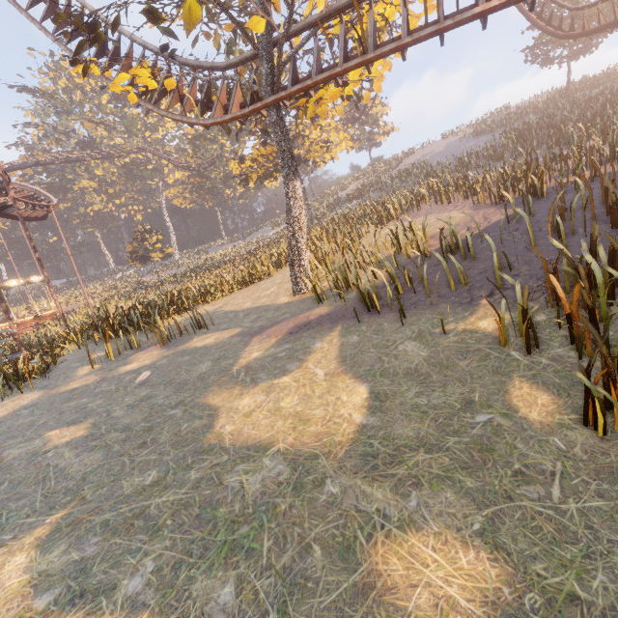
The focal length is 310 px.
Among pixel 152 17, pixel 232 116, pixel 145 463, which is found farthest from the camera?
pixel 232 116

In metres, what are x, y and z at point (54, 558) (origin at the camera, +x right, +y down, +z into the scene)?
(-2.58, 2.53, 3.14)

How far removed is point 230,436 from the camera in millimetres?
4520

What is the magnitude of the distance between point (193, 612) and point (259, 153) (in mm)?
29106

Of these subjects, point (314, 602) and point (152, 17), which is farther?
point (152, 17)

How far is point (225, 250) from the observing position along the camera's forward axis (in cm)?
4650

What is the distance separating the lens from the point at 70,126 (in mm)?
60438

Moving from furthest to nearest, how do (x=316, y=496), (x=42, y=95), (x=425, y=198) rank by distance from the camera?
(x=42, y=95) > (x=425, y=198) > (x=316, y=496)

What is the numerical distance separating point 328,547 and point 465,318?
481 cm

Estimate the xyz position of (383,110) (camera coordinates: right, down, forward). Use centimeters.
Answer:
(1156, -3066, 4775)

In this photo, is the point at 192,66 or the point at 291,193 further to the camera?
the point at 192,66

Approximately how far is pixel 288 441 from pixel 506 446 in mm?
2531

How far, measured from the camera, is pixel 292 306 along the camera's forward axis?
10773mm

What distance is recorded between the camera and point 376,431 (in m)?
3.94

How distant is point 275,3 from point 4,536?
17576mm

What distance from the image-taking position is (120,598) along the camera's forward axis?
8.57 ft

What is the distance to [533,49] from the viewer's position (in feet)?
113

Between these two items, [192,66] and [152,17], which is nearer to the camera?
[152,17]

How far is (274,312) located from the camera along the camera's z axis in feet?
35.8

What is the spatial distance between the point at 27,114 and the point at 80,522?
82.9 metres

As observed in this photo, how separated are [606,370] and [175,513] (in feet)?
15.0

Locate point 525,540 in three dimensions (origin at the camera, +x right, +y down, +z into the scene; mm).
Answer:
(1662, 1773, 2369)

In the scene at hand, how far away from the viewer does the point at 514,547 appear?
7.68ft
